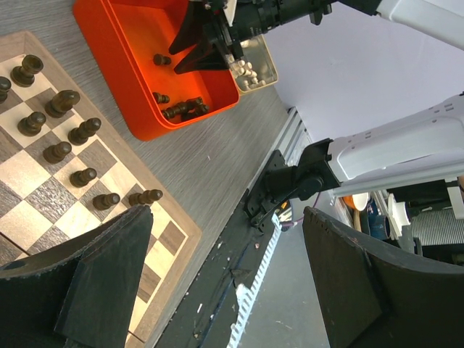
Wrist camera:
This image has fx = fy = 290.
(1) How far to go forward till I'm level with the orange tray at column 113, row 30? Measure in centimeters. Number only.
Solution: 23.3
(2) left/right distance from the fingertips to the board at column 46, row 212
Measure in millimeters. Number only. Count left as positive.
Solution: +154
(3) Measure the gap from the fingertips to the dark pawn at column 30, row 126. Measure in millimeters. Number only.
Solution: 191
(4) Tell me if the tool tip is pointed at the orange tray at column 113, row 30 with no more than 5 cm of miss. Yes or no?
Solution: No.
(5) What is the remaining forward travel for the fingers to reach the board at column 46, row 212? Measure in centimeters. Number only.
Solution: 4.8
